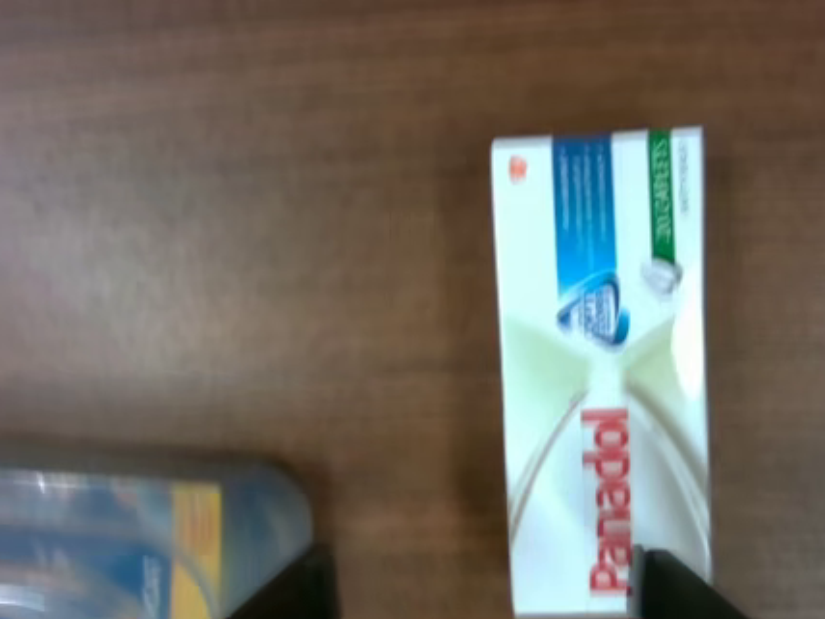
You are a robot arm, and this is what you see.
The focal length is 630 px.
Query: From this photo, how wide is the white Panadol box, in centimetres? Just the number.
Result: 5.2
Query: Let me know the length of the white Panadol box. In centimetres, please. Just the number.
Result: 12.2
